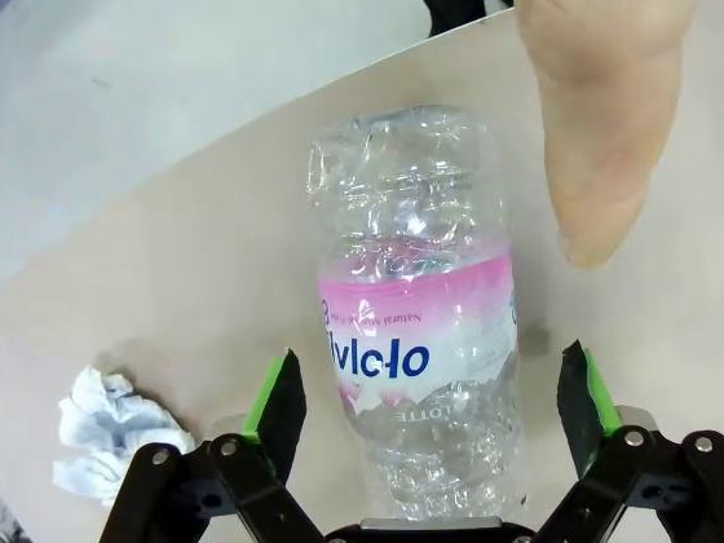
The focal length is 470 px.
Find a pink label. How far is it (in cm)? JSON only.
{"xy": [404, 336], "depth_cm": 10.0}
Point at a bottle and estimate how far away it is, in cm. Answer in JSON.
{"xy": [404, 184], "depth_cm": 10.0}
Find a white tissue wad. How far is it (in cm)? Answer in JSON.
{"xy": [107, 420], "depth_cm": 14.8}
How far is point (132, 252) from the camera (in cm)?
16.4
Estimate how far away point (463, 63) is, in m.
0.142
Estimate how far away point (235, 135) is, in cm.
15.3
